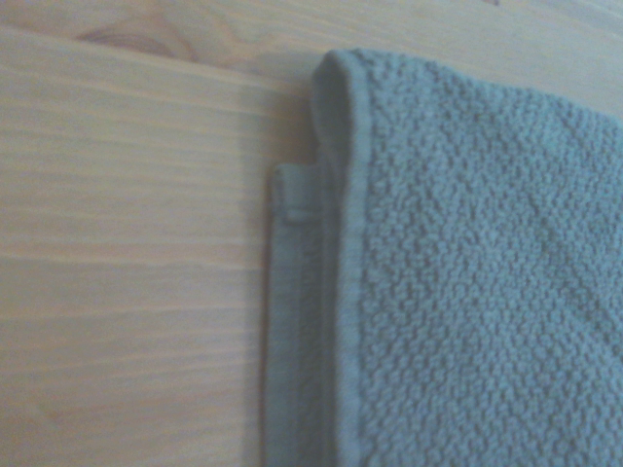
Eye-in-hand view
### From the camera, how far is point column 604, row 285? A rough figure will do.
21 cm

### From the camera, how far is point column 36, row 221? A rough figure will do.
13 cm

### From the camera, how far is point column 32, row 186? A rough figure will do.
13 cm

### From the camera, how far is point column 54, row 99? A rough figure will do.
14 cm

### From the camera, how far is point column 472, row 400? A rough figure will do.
17 cm

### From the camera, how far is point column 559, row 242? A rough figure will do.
20 cm

